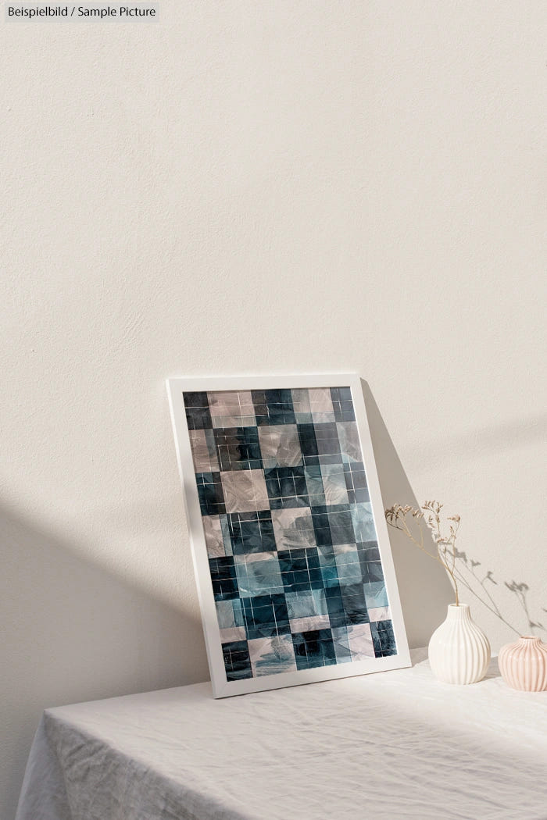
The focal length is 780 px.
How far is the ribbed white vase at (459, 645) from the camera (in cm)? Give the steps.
Endpoints: (460, 604), (460, 685)
Actual size ≈ 16.1 cm
Size in the image = 685 − 604 = 81 px
Distance = focal length × actual size ÷ size in the image = 780 × 16.1 ÷ 81 = 155.0 cm
